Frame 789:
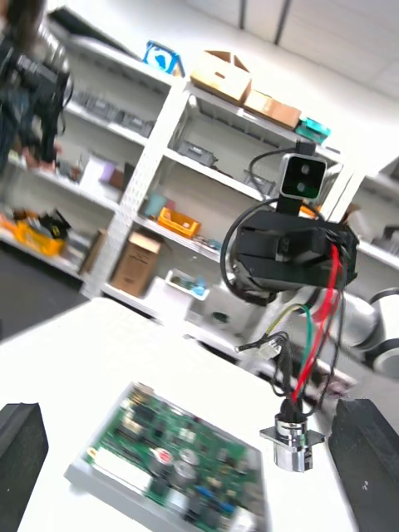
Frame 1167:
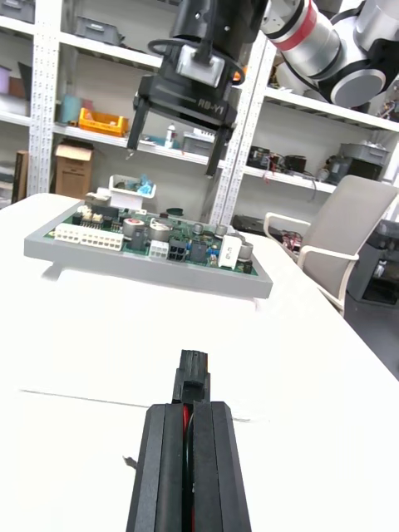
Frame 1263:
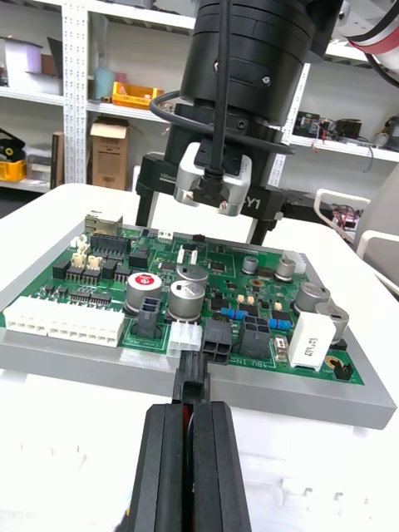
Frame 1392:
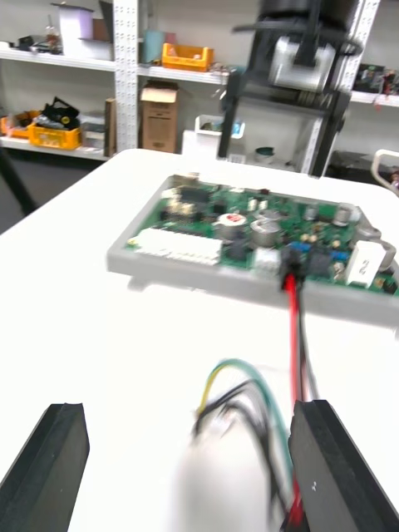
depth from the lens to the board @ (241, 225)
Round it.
0.22 metres
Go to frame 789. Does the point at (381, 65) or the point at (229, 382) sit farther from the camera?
The point at (381, 65)
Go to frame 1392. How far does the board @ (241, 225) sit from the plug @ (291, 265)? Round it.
0.05 metres
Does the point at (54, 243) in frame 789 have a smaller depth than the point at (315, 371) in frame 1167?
Nope
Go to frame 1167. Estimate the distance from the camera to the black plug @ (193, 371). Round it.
0.12 metres
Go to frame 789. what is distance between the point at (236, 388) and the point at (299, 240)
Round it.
0.69 metres
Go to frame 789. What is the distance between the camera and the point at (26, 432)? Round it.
0.09 metres
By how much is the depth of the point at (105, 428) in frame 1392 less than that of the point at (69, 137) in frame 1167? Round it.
2.12 metres
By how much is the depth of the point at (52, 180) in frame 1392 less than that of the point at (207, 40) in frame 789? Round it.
0.39 metres
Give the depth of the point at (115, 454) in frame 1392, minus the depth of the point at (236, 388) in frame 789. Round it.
-0.63 metres
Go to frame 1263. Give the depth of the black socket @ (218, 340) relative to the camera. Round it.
0.14 metres
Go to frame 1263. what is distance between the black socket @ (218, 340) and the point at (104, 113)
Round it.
2.47 metres
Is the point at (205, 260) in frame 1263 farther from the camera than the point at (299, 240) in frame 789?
Nope
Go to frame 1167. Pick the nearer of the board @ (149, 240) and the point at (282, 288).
The board @ (149, 240)
